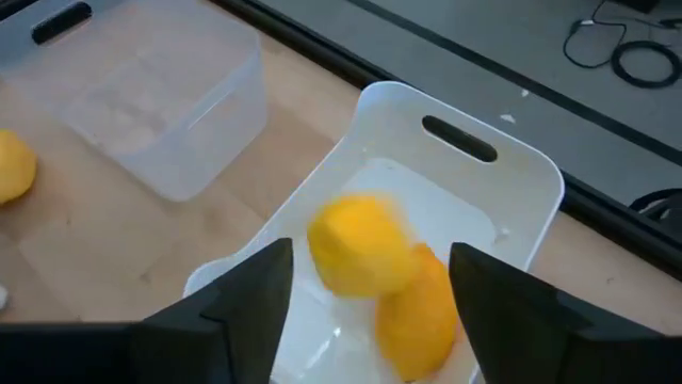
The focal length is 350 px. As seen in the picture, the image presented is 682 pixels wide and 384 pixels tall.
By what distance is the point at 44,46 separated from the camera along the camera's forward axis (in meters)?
0.30

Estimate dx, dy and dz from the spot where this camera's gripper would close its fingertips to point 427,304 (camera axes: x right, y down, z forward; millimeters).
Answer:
(37, 44, 87)

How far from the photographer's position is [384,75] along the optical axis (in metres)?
0.33

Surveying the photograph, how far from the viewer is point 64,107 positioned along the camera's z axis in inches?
13.29

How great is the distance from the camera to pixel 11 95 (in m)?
0.34

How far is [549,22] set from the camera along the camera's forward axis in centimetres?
167.4

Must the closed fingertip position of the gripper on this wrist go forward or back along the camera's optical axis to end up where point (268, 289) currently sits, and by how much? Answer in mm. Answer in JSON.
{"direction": "back", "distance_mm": 32}

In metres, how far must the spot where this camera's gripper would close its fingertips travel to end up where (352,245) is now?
0.07

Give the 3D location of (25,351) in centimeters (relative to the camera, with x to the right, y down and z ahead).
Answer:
(-3.2, 1.6, 3.5)

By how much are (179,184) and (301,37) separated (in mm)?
194

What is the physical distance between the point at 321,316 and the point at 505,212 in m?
0.15

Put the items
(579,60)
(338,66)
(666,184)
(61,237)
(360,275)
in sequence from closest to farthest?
(360,275) → (61,237) → (338,66) → (666,184) → (579,60)

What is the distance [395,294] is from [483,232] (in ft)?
0.34

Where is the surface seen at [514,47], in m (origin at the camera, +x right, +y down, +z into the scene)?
(0.790, -0.679, 1.595)

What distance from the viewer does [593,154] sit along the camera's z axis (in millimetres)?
1312

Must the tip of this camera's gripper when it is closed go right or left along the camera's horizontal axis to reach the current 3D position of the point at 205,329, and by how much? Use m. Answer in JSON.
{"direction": "left", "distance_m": 0.032}

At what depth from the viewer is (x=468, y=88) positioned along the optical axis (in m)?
1.49

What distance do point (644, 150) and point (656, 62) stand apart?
20.85 inches

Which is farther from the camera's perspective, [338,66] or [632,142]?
[632,142]

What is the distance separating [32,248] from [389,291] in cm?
27.9

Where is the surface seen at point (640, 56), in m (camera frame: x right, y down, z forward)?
(1.340, -0.622, 1.549)

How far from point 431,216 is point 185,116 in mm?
193

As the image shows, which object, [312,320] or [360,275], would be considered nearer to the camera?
[360,275]

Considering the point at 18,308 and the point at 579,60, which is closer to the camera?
the point at 18,308

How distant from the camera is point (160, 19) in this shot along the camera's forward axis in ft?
1.31

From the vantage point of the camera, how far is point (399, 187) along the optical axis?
288 mm

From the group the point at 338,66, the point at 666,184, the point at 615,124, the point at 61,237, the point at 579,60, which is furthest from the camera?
the point at 579,60
